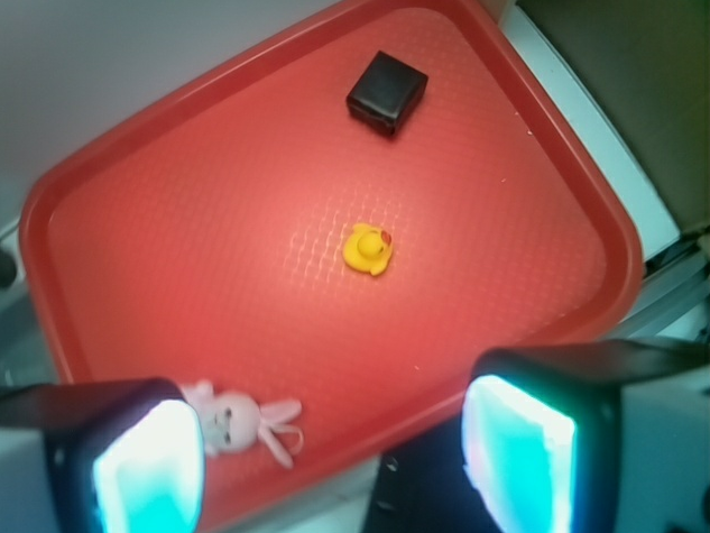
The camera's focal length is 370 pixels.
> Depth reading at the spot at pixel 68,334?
The spot at pixel 68,334 sits about 26.5 cm away.
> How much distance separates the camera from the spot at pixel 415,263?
I'd estimate 26.3 cm.
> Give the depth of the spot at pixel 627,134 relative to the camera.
Around 27.4 cm.
